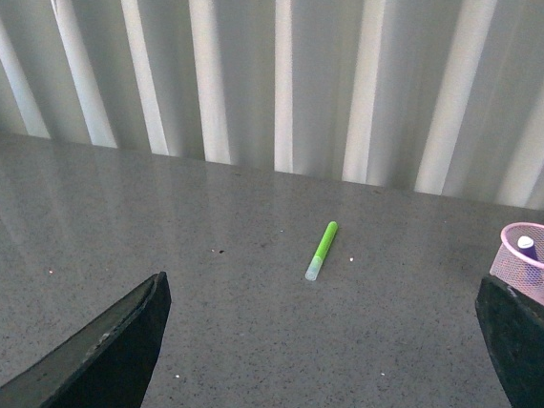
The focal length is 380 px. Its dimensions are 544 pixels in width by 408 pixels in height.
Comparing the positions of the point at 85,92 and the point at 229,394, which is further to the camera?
the point at 85,92

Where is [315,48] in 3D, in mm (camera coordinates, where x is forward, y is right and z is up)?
(647, 74, 265)

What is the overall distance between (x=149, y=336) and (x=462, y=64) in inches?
25.20

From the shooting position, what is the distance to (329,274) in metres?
0.516

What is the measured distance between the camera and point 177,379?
0.379 m

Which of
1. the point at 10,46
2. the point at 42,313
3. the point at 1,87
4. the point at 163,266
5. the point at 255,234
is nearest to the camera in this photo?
the point at 42,313

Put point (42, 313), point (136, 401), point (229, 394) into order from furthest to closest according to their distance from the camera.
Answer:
1. point (42, 313)
2. point (229, 394)
3. point (136, 401)

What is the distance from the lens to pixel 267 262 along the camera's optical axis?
53.5 centimetres

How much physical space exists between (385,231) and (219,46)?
16.83 inches

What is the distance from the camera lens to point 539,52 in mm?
577

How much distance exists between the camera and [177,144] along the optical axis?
2.768 feet

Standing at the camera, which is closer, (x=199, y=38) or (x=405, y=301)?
(x=405, y=301)

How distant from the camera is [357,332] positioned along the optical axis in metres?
0.431

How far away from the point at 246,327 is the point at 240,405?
0.094m

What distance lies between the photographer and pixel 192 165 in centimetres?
81.1

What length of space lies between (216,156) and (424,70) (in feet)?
1.418

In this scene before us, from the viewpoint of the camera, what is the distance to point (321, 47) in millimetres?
651

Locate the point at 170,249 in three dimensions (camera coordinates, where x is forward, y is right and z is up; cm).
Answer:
(56.0, -14.8, -6.6)

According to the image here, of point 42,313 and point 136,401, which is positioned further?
point 42,313

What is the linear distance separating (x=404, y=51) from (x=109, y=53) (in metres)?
0.577

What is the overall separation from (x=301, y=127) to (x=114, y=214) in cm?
36.5

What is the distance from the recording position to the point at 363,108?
663 millimetres

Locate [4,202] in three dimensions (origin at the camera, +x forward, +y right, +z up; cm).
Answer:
(67.0, -46.3, 0.2)
